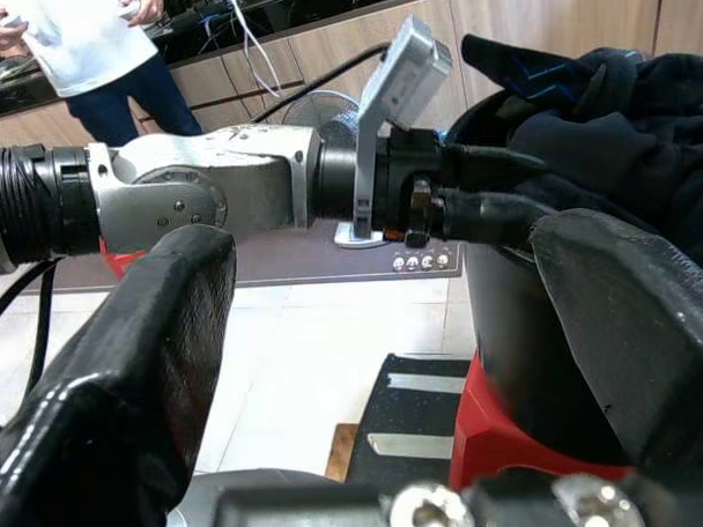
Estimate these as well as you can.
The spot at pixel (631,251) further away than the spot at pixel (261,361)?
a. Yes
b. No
b.
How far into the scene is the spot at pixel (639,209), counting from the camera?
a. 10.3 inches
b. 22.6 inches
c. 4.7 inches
a.
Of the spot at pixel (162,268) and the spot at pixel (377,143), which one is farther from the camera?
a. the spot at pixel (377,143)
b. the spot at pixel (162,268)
a.
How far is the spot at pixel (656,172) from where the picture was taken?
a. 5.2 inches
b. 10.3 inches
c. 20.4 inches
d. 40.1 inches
b.
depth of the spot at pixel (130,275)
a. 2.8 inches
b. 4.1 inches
a.
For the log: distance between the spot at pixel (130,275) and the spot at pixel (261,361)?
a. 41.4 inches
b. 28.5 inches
a.
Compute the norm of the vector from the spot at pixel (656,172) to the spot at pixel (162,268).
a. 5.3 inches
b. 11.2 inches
b.
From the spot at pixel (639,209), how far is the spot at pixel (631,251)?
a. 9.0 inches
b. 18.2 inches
a.
